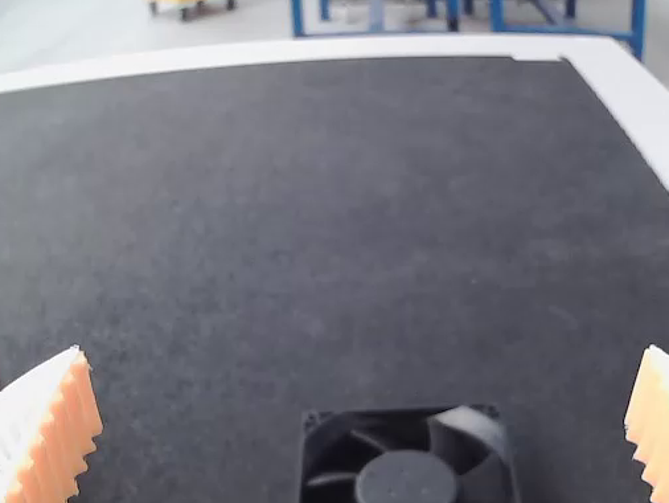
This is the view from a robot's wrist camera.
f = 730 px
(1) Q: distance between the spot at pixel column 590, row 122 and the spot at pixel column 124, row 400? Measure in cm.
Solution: Around 54.6 centimeters.
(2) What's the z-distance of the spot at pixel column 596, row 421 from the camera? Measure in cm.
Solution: Around 35.2 centimeters.
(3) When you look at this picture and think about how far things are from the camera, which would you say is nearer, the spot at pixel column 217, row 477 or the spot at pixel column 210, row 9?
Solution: The spot at pixel column 217, row 477.
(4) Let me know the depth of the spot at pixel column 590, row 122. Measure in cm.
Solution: Around 71.0 centimeters.
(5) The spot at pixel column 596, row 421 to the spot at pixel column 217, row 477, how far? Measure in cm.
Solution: Around 19.7 centimeters.
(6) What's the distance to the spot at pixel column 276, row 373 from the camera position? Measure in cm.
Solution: Around 40.8 centimeters.
